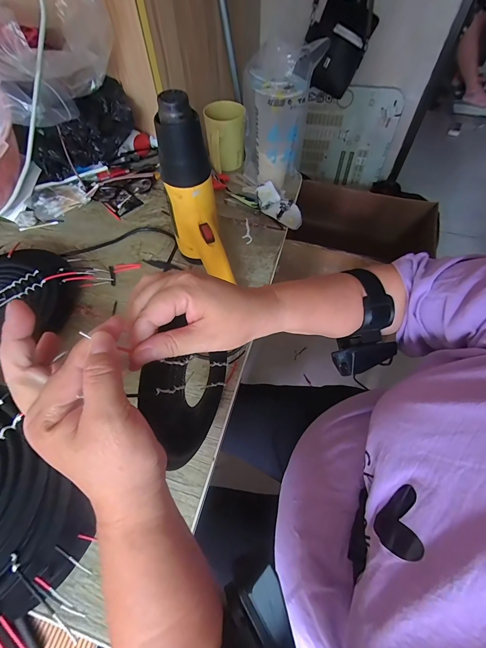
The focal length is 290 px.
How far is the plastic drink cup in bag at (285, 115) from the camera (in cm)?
53.5
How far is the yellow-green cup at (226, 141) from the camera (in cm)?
61.6
